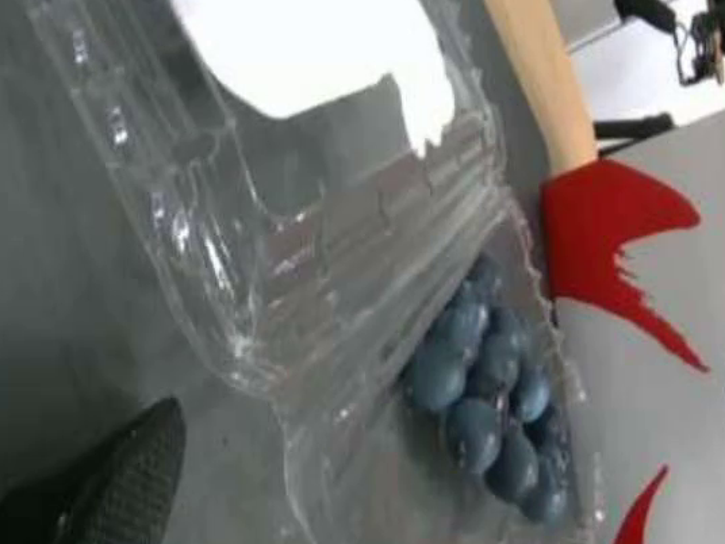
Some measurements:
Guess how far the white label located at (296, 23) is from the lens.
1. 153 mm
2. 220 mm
2

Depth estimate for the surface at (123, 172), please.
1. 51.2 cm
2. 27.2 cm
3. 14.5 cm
3

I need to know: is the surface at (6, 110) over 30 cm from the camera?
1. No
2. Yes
1

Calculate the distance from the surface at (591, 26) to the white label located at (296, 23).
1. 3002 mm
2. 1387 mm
1

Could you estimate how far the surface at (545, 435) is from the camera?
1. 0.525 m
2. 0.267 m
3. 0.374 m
2

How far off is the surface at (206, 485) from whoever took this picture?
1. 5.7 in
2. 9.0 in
1

